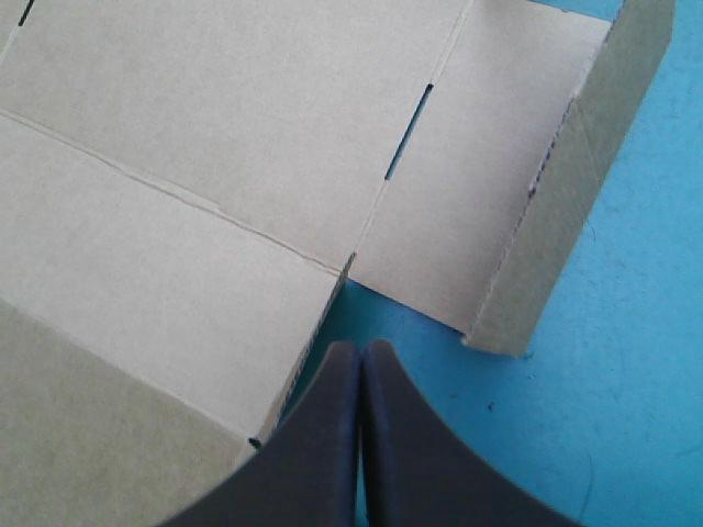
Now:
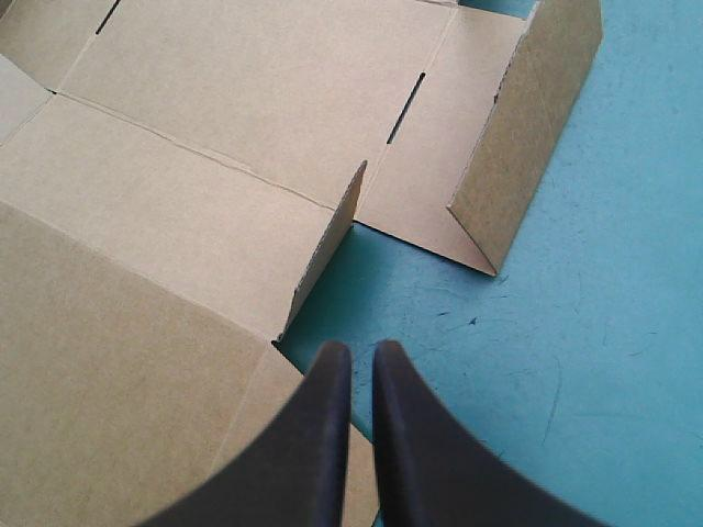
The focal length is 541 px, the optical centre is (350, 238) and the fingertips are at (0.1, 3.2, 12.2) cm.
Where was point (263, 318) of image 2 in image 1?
[238, 409]
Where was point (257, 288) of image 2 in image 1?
[231, 368]
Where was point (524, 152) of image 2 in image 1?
[563, 224]
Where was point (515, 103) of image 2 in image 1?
[557, 183]
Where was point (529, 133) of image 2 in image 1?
[571, 201]
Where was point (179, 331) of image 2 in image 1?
[141, 419]
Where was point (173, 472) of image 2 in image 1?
out of view
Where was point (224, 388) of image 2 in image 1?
[196, 488]
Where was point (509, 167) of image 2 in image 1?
[543, 253]
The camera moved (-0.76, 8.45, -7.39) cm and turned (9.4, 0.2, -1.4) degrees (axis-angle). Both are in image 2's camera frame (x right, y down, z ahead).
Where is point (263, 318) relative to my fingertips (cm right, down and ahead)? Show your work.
In image 1: (238, 409)
Lens distortion: small
With the camera's turn undone = (238, 409) rotated by (-9.4, -0.2, 1.4) degrees = (223, 510)
Shift in y = 510 - 318 = 192 px
Pixels from centre = 510 - 238 = 272 px
Depth = (focal length * move down - pixels from centre * move ahead) / shift = (541 * 8.45 - 272 * (-7.39)) / 192 = (4571.45 - (-2010.08)) / 192 = 6581.53 / 192 = 34.3 cm
Right of the camera = (x - centre x) * depth / focal length = (263 - 350) * 34.3 / 541 = -5.5 cm
Down from the camera = (y - centre y) * depth / focal length = (318 - 238) * 34.3 / 541 = 5.1 cm
From the fingertips = (right, down, depth) - fingertips = (-5.5, 5.1, 34.3) - (0.1, 3.2, 12.2) = (-5.6, 1.9, 22.1) cm
Between the fingers? no
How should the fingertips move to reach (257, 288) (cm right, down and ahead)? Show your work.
In image 1: (231, 368)
Lens distortion: small
With the camera's turn undone = (231, 368) rotated by (-9.4, -0.2, 1.4) degrees = (218, 464)
Shift in y = 464 - 288 = 176 px
Pixels from centre = 464 - 238 = 226 px
Depth = (focal length * move down - pixels from centre * move ahead) / shift = (541 * 8.45 - 226 * (-7.39)) / 176 = (4571.45 - (-1670.14)) / 176 = 6241.59 / 176 = 35.5 cm
Right of the camera = (x - centre x) * depth / focal length = (257 - 350) * 35.5 / 541 = -6.1 cm
Down from the camera = (y - centre y) * depth / focal length = (288 - 238) * 35.5 / 541 = 3.3 cm
From the fingertips = (right, down, depth) - fingertips = (-6.1, 3.3, 35.5) - (0.1, 3.2, 12.2) = (-6.2, 0.1, 23.3) cm
Between the fingers? no
